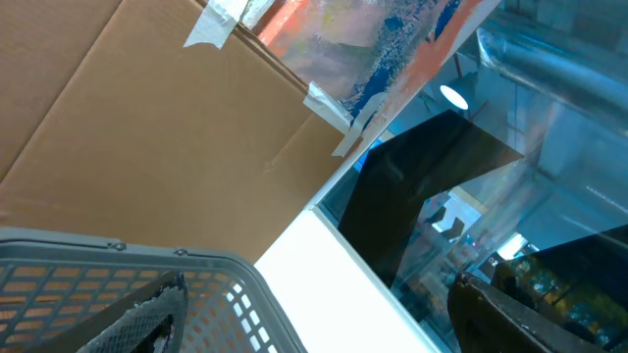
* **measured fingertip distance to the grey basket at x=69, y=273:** 43.2cm
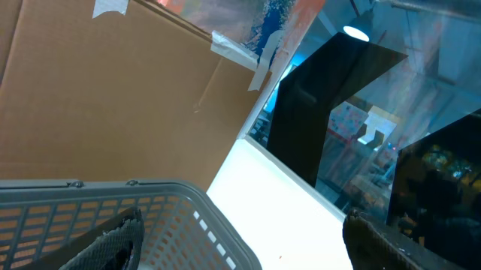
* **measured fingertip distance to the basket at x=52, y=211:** 44.2cm
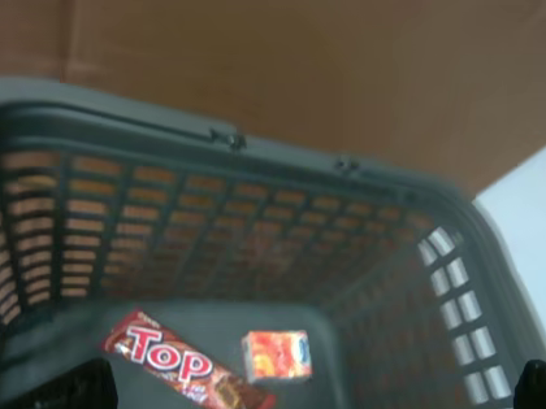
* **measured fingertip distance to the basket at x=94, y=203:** 25.5cm
